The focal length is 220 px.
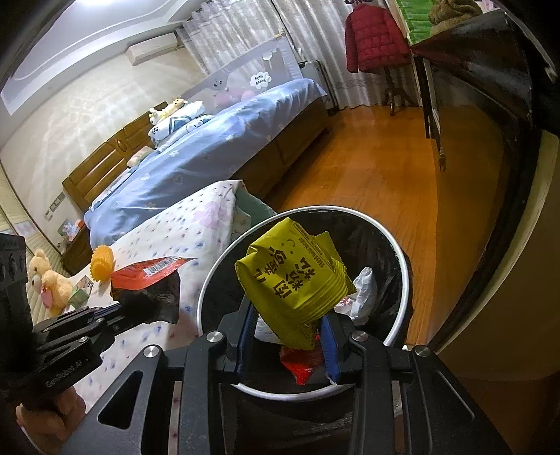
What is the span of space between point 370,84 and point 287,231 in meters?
2.48

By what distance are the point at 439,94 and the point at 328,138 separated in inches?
56.32

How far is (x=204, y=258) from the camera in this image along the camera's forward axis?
0.25 metres

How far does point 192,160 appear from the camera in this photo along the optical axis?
29.25 inches

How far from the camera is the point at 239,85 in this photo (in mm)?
1728

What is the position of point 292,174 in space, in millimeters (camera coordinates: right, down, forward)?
(47, -423, 1332)

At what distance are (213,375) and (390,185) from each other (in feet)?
3.54

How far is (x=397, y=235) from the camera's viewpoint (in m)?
0.74

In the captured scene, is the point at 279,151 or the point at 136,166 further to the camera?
the point at 136,166

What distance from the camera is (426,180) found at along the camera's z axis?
0.87 m

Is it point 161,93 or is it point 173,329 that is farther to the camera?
point 161,93

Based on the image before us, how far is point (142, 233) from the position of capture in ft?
1.24

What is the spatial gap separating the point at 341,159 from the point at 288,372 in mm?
1280

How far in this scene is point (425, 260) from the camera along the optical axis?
2.030ft

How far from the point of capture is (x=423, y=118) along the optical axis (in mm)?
1346

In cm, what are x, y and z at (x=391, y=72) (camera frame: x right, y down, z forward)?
(103.2, -161.9, 142.1)

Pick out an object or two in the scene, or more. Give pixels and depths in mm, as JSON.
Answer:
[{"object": "yellow spiky ball", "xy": [102, 263], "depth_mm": 312}, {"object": "bin", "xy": [404, 280], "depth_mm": 145}, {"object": "orange wrapper", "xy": [147, 277], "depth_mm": 129}, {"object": "puffy yellow snack packet", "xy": [292, 284], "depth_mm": 101}]

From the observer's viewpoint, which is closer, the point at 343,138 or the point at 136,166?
the point at 343,138
